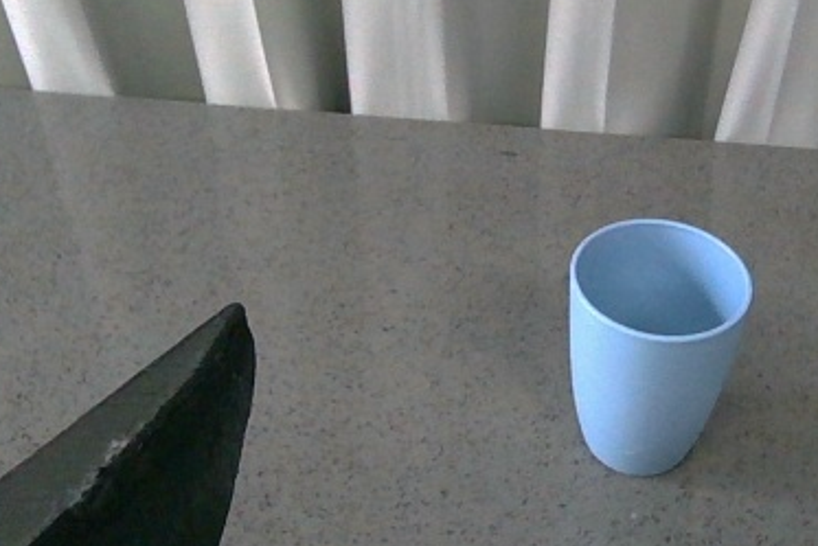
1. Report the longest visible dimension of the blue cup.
11.7 cm.
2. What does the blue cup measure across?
7.1 cm.
